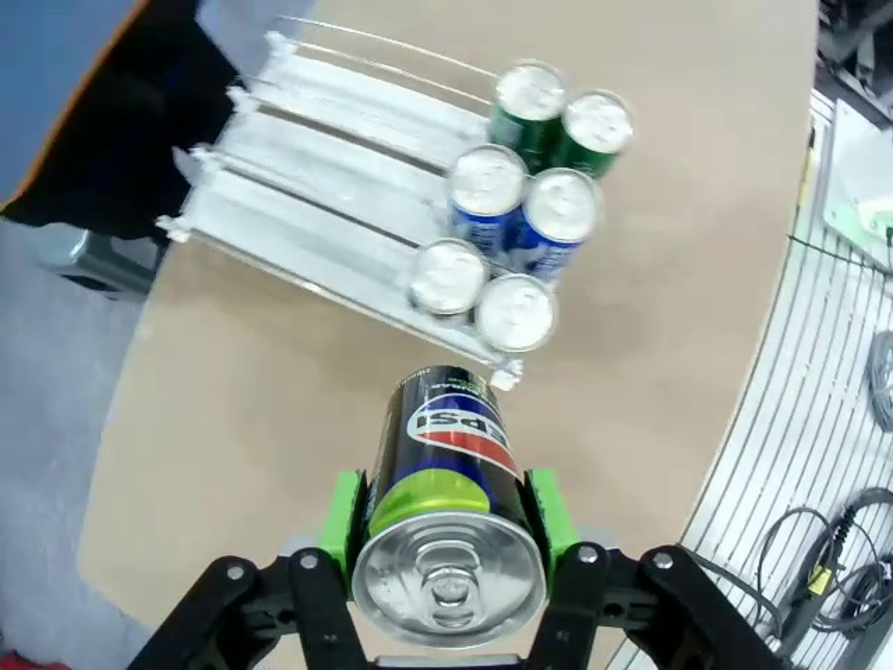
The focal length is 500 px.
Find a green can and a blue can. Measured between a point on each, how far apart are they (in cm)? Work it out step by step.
Green can: at (532, 91), depth ≈ 32.0 cm
Blue can: at (489, 177), depth ≈ 31.7 cm
Offset across the image ≈ 7.5 cm
Depth offset = 32.0 − 31.7 = 0.3 cm
Total distance = √(offset across the image² + depth offset²) = √(7.5² + 0.3²) = 7.5 cm
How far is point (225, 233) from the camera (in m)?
0.461
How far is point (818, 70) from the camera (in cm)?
136.2
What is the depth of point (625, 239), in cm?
45.3
